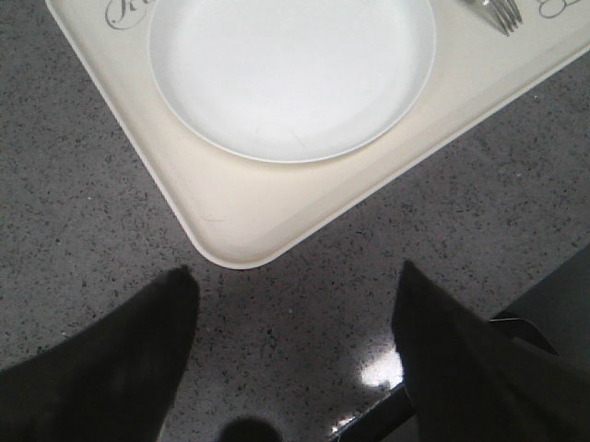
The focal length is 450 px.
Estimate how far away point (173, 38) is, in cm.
31.4
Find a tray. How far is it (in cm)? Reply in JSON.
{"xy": [244, 211], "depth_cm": 27.8}
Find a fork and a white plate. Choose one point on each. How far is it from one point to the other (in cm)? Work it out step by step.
Fork: pixel (511, 14), depth ≈ 31.5 cm
White plate: pixel (277, 80), depth ≈ 30.6 cm
Gap across the image ≈ 16.8 cm
Depth gap = 31.5 − 30.6 = 0.9 cm
Distance = √(gap across the image² + depth gap²) = √(16.8² + 0.9²) = 16.8 cm
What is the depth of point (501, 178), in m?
0.281
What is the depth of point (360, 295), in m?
0.259
